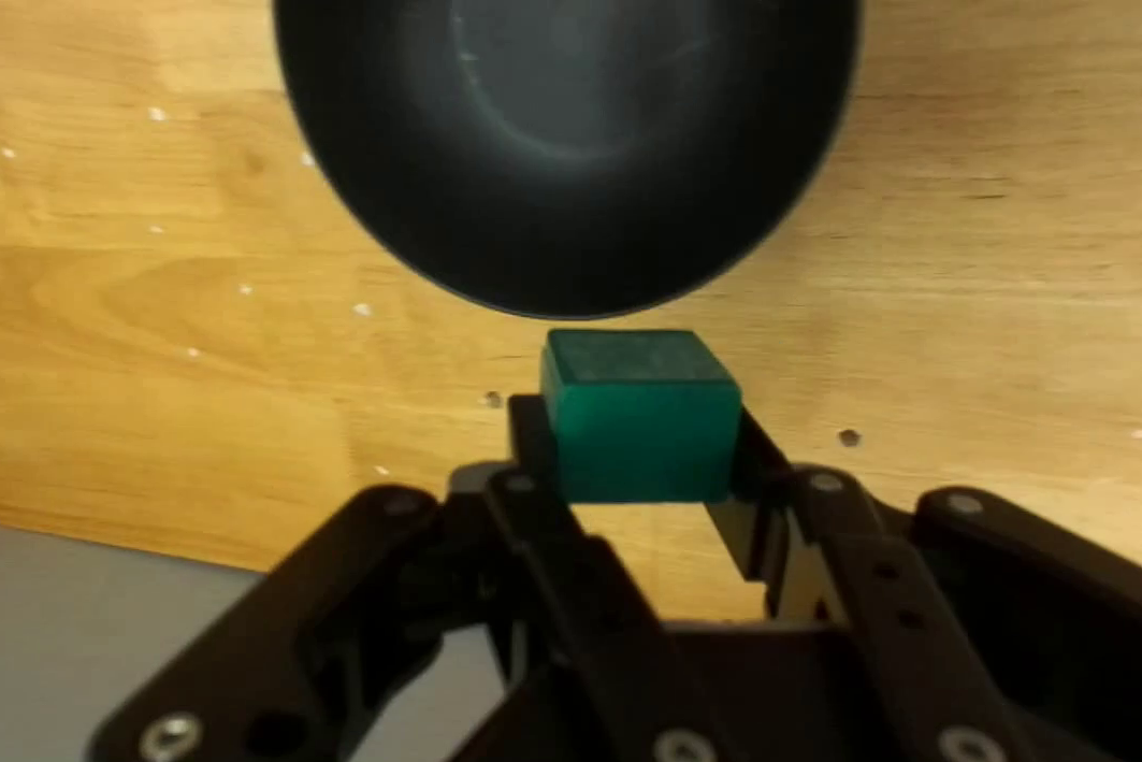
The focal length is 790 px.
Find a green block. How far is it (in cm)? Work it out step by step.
Position in the image: (642, 442)
Edges: (548, 416), (740, 416)
Apparent size = 740 - 548 = 192 px
Real size ≈ 3.5 cm
Depth = focal length · real size / apparent size = 790 · 3.5 / 192 = 14.4 cm
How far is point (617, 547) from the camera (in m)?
0.411
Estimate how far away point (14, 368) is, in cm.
47.5
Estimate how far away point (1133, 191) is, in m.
0.261
